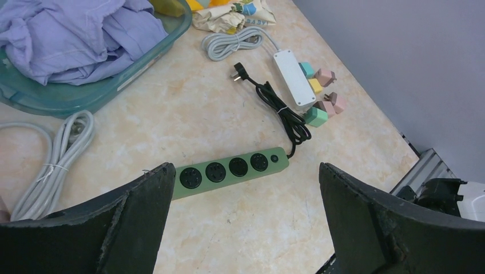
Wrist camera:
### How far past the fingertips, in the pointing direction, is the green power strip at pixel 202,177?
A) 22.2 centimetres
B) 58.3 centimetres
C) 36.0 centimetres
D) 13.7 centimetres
D

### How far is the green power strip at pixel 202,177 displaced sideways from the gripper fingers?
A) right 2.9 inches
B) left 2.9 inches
B

